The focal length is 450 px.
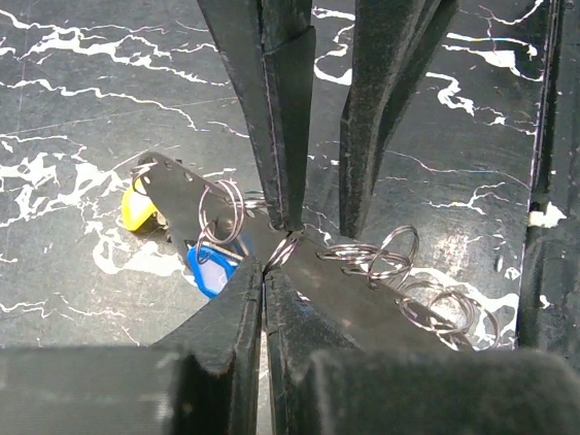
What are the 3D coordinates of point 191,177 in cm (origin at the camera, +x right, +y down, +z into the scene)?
(-4.2, -1.7, 18.9)

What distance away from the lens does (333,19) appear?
0.294 meters

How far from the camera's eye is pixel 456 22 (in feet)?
0.942

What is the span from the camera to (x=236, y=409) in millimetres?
65

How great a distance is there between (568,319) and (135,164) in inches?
9.44

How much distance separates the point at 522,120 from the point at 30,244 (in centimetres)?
28.6

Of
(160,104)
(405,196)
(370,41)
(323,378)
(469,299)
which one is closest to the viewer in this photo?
(323,378)

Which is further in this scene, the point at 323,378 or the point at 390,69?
the point at 390,69

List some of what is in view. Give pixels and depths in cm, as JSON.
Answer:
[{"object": "black strap", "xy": [170, 192], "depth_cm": 18.8}]

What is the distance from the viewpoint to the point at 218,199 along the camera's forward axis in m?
0.183

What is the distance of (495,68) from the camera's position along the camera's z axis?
27.1 cm

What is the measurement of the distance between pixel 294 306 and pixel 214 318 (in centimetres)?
1.8

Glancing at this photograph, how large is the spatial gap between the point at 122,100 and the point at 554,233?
0.850 ft

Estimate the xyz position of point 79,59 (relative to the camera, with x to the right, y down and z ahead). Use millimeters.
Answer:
(-142, -107, 293)

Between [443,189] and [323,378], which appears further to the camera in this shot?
[443,189]

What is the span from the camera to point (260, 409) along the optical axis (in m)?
0.202

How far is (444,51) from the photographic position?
0.914 feet

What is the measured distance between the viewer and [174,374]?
35 mm
